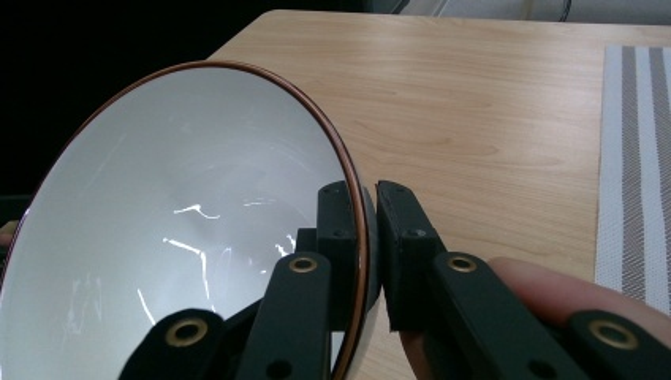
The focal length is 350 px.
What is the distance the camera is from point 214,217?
17.9 cm

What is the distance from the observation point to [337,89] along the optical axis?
15.89 inches

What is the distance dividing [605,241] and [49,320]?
0.31 meters

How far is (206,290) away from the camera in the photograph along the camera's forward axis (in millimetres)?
172

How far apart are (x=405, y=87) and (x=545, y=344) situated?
362 mm

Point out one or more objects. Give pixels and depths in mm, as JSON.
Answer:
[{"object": "bowl", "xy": [182, 230], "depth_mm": 179}]

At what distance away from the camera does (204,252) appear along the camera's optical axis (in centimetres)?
17.8

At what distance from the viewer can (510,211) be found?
259 mm

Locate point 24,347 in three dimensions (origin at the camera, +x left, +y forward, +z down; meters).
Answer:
(0.113, 0.125, 0.058)

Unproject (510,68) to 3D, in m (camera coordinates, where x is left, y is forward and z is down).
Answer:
(-0.192, 0.374, -0.132)

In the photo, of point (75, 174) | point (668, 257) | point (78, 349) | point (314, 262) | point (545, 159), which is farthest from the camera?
point (545, 159)

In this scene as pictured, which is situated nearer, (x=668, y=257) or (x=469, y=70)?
(x=668, y=257)

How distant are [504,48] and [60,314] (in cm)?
46.3

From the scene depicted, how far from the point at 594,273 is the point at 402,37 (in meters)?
0.36

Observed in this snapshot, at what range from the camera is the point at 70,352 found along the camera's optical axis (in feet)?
0.45

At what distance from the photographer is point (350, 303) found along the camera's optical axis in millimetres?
79

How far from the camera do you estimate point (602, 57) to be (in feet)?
1.19

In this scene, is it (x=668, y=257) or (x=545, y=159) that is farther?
(x=545, y=159)
